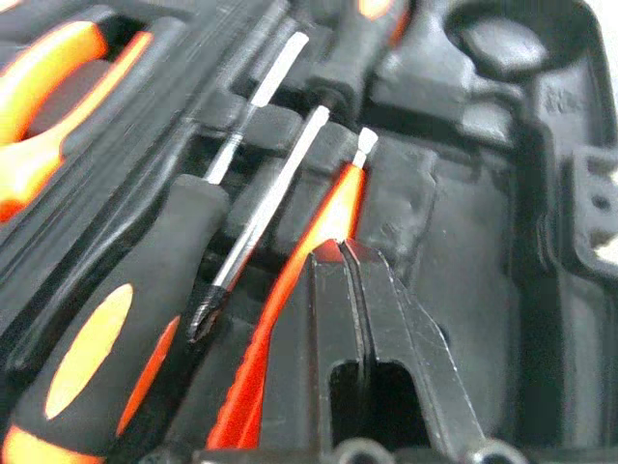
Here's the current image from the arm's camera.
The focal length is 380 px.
distance between point 220,227 and point 235,269 (centimeters): 1.4
point 35,230 camera range (centimeters): 10.4
point 366,21 depth (centimeters): 14.7
nearest to cam (point 235,269|point 572,77): point 235,269
Euclidean point 35,230–point 471,328 (centimeters): 12.8
range to point 471,328 (centimeters): 11.1
point 182,253 observed depth (centimeters): 10.0
